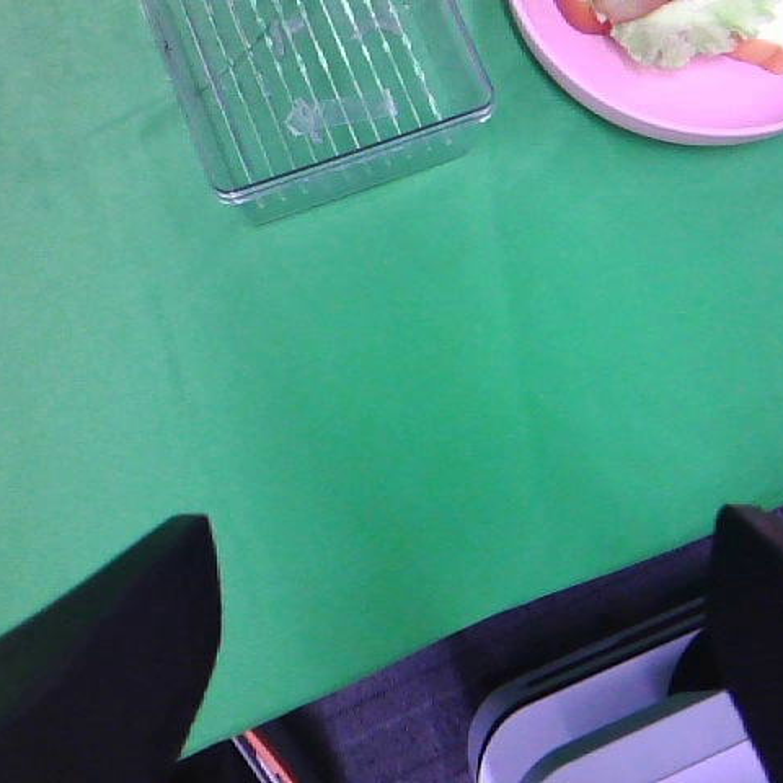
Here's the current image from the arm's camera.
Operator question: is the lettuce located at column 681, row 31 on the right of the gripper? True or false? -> true
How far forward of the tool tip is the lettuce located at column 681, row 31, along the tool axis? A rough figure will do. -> about 13 inches
